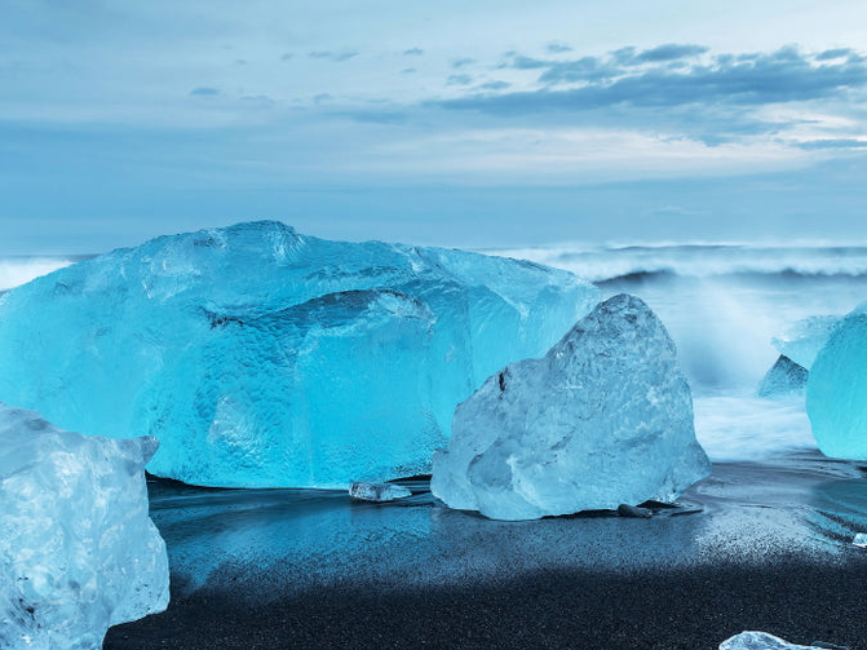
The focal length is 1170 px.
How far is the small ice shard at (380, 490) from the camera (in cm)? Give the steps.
Edges: (347, 491), (412, 492)
True span ≈ 22.0 cm
Apparent span = √((412 - 347)² + (492 - 491)²) = 65 px
Distance from the camera = focal length · true span / apparent span = 1170 · 22.0 / 65 = 396.0 cm
